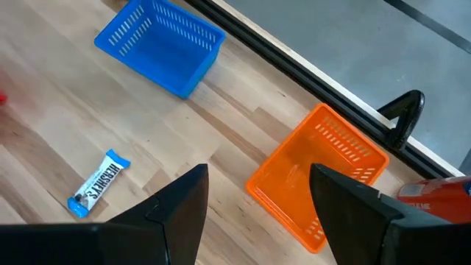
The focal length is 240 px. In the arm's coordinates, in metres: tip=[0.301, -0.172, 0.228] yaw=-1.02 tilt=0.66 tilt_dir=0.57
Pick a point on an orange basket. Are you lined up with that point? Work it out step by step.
Orange basket: pixel (326, 142)
Spot straight below the gripper: (252, 193)
Offset right in the picture ≈ 0.113 m
Offset up in the picture ≈ 0.076 m
Picture right, in the arm's axes = (cos(yaw), sin(yaw)) = (cos(-1.02), sin(-1.02)) = (0.523, -0.852)
Picture up, in the arm's axes = (-sin(yaw), cos(yaw)) = (0.852, 0.523)
Move = offset right × picture right + offset up × picture up = 0.113 × (0.523, -0.852) + 0.076 × (0.852, 0.523) = (0.124, -0.057) m
Goal = tip + move = (0.301, -0.172) + (0.124, -0.057) = (0.425, -0.229) m
Length of the move = √(0.124² + (-0.057)²) = 0.136 m
Lined up (within 0.02 m)? 0.136 ≥ 0.02, so no
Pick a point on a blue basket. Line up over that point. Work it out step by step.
Blue basket: pixel (157, 37)
Spot straight below the gripper: (252, 193)
Offset right in the picture ≈ -0.153 m
Offset up in the picture ≈ 0.252 m
Picture right, in the arm's axes = (cos(yaw), sin(yaw)) = (cos(-1.02), sin(-1.02)) = (0.523, -0.852)
Picture up, in the arm's axes = (-sin(yaw), cos(yaw)) = (0.852, 0.523)
Move = offset right × picture right + offset up × picture up = -0.153 × (0.523, -0.852) + 0.252 × (0.852, 0.523) = (0.135, 0.262) m
Goal = tip + move = (0.301, -0.172) + (0.135, 0.262) = (0.436, 0.090) m
Length of the move = √(0.135² + 0.262²) = 0.295 m
Already lined up (within 0.02 m)? 0.295 ≥ 0.02, so no
